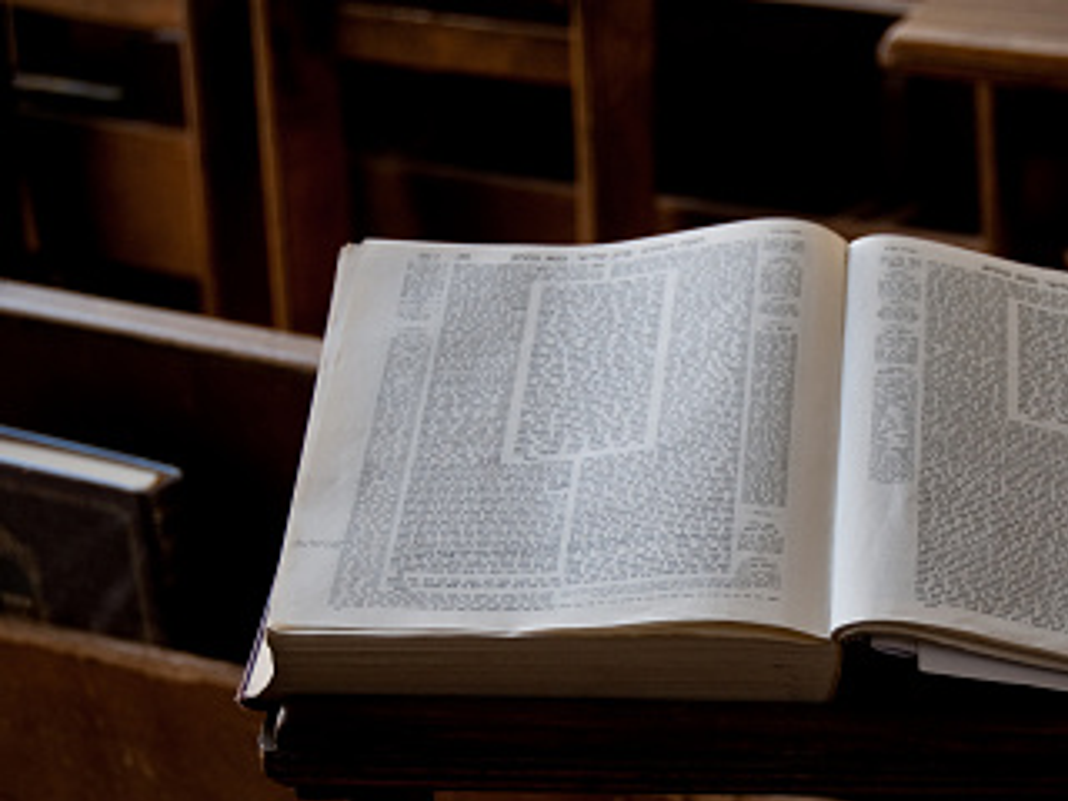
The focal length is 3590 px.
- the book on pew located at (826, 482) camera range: 1.60 m
